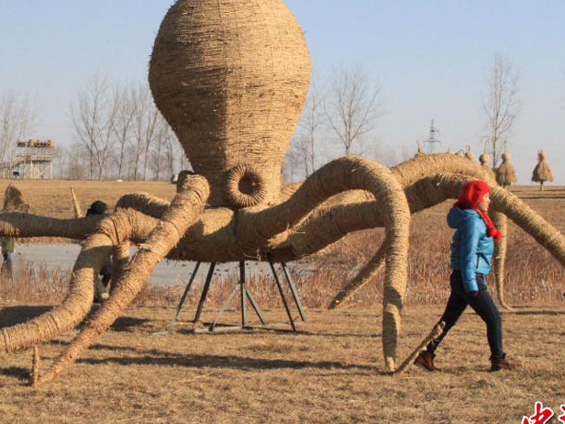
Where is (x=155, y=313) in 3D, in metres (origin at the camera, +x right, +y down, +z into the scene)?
(-1.72, 1.37, 11.82)

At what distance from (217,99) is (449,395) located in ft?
13.8

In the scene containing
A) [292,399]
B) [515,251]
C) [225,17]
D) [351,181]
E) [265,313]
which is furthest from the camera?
[515,251]

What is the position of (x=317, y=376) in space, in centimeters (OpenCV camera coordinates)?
(29, 137, 728)

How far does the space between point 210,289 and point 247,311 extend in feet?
6.95

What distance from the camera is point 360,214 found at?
8052mm

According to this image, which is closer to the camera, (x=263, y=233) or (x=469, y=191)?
(x=469, y=191)

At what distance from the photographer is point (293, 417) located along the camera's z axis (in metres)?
6.01

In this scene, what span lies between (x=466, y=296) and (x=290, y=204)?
6.18ft

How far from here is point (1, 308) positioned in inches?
459

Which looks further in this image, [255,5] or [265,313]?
[265,313]

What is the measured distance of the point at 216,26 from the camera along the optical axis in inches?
367

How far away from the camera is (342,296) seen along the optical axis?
9401mm

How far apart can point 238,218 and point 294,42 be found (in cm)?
214

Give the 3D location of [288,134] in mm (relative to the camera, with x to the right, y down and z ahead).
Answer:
(67, -879, 9921)

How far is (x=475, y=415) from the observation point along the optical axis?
6029 millimetres

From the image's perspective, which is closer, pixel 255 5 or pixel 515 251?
pixel 255 5

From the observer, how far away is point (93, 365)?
7.64m

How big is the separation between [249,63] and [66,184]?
44.1 meters

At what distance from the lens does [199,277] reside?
60.7 feet

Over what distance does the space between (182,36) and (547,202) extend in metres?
33.0

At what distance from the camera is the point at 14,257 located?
22.4 m

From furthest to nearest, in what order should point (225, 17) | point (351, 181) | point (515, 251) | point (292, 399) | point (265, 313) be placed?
point (515, 251) > point (265, 313) > point (225, 17) > point (351, 181) > point (292, 399)
